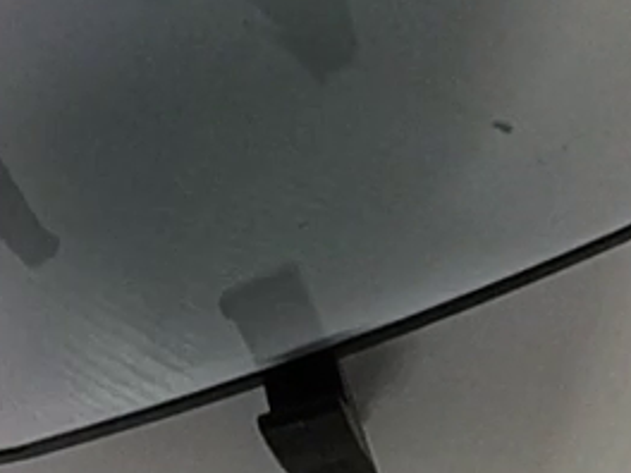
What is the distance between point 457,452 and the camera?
0.496 feet

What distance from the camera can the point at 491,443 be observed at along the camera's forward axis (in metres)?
0.15

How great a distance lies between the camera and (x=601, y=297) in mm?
153

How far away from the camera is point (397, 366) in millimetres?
152
